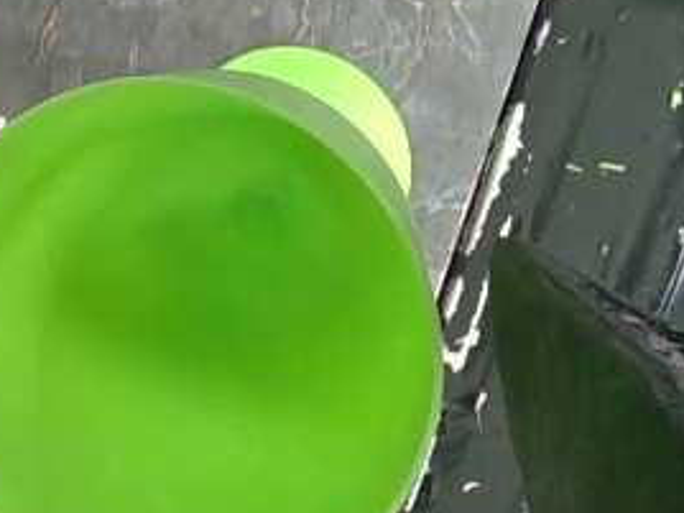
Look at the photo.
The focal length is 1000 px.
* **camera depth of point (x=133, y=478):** 175 mm
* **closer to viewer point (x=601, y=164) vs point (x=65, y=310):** Point (x=65, y=310)
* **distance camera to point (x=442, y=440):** 327 mm
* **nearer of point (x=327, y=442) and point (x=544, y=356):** Point (x=544, y=356)
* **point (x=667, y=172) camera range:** 300 mm
